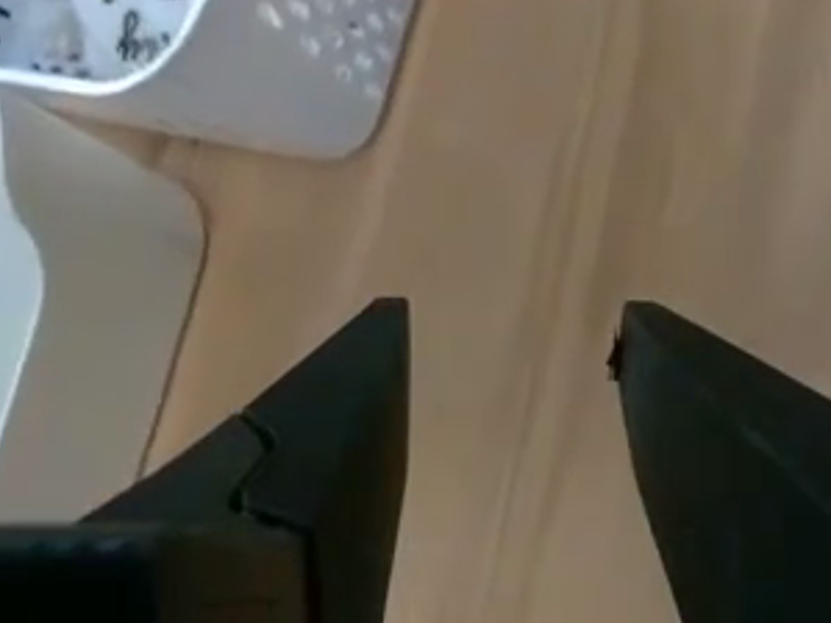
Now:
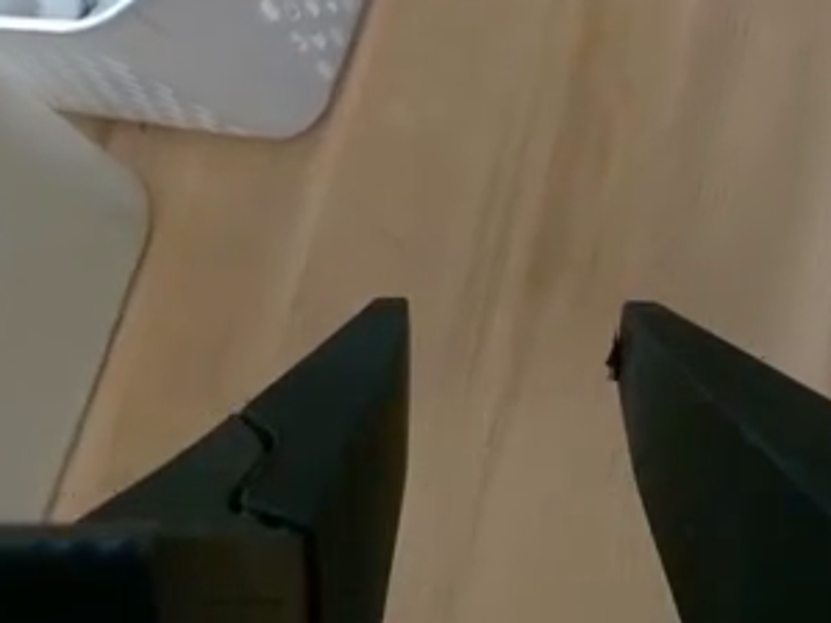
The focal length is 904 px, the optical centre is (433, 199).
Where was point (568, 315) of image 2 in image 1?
hidden
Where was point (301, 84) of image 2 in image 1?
[349, 108]
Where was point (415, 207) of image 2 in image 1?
[469, 234]
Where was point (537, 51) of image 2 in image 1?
[594, 65]
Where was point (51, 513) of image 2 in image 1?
hidden
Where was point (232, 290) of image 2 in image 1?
[288, 316]
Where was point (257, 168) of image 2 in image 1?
[308, 188]
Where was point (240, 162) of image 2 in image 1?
[292, 181]
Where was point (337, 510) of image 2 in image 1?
on the gripper
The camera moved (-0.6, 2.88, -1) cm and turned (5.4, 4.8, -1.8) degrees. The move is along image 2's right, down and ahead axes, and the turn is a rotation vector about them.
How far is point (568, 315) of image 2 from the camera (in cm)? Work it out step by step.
In image 1: hidden, so can't triangulate
Estimated depth ≈ 21.5 cm
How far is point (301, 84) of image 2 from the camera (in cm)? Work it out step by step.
In image 1: (349, 108)
Lens distortion: small
Without the rotation = (349, 108) rotated by (-5.4, -4.8, 1.8) degrees = (274, 189)
Parallax in y = 189 - 84 = 105 px
Pixels from centre = 189 - 199 = -10 px
Depth = (focal length · move down - pixels from centre · move ahead) / parallax = (904 · 2.88 - (-10) · (-1)) / 105 = (2603.52 - 10) / 105 = 2593.52 / 105 = 24.7 cm
